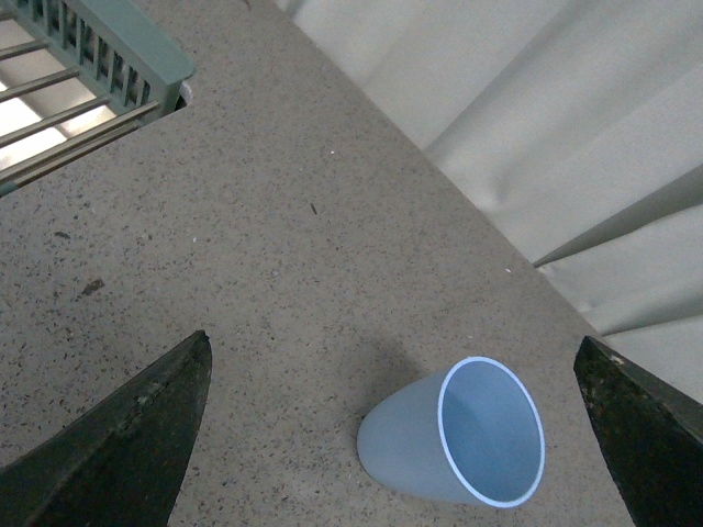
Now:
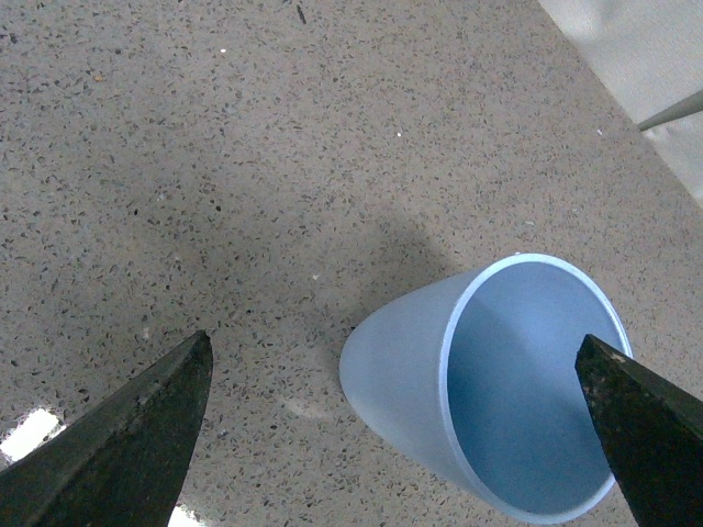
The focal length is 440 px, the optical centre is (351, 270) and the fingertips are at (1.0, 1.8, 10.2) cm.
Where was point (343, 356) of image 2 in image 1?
[359, 437]
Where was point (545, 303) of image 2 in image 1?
[488, 392]
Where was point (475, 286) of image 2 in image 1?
[448, 377]
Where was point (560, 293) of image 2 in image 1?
[499, 384]
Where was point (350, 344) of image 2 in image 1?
[364, 427]
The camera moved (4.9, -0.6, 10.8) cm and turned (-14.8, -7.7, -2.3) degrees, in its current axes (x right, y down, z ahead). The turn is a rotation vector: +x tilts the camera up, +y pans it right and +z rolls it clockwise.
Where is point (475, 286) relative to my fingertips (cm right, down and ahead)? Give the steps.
Match in image 1: (448, 377)
Lens distortion: small, but the shift is too small to rely on once the turn is undone
Estimated depth ≈ 12.1 cm
Right of the camera = (x − centre x) × depth ÷ focal length = (475 − 351) × 12.1 ÷ 440 = 3.4 cm
Down from the camera = (y − centre y) × depth ÷ focal length = (286 − 270) × 12.1 ÷ 440 = 0.4 cm
From the fingertips = (right, down, depth) − fingertips = (3.4, 0.4, 12.1) − (1.0, 1.8, 10.2) = (2.4, -1.4, 1.9) cm
If I closed now, would that point be between the fingertips? no
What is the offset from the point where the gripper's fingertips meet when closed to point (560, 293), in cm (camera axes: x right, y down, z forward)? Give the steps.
Match in image 1: (499, 384)
Lens distortion: small, but the shift is too small to rely on once the turn is undone
Estimated depth ≈ 14.9 cm
Right of the camera = (x − centre x) × depth ÷ focal length = (560 − 351) × 14.9 ÷ 440 = 7.1 cm
Down from the camera = (y − centre y) × depth ÷ focal length = (293 − 270) × 14.9 ÷ 440 = 0.8 cm
From the fingertips = (right, down, depth) − fingertips = (7.1, 0.8, 14.9) − (1.0, 1.8, 10.2) = (6.1, -1.0, 4.7) cm
If I closed now, would that point be between the fingertips? no
